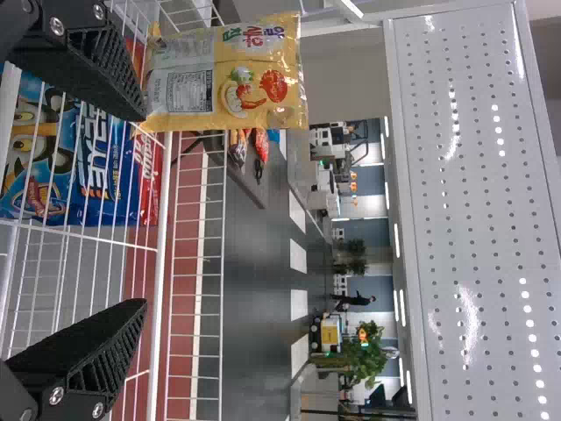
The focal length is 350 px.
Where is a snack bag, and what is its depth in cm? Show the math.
Position in the image: (232, 76)
Opposite edges: (145, 73), (300, 70)
Size in pixels = √((300 − 145)² + (73 − 70)²) = 155 px
Actual size ≈ 21.2 cm
Depth = focal length × actual size ÷ size in pixels = 350 × 21.2 ÷ 155 = 47.9 cm
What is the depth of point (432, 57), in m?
0.481
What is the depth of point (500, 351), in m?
0.387
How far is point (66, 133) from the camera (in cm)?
44.2
